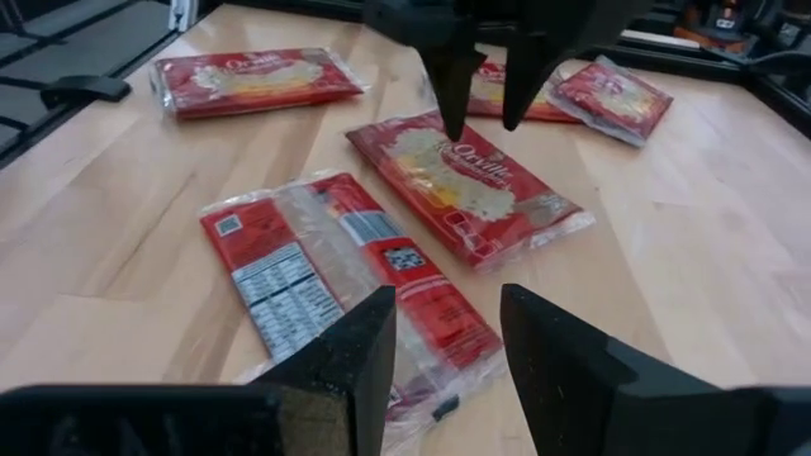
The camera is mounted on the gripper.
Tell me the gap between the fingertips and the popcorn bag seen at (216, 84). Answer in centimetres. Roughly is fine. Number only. 33
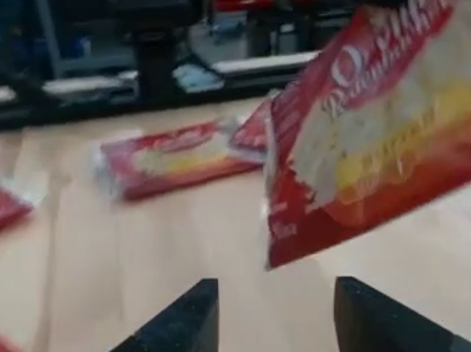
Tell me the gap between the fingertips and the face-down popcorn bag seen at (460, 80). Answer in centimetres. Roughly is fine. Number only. 10
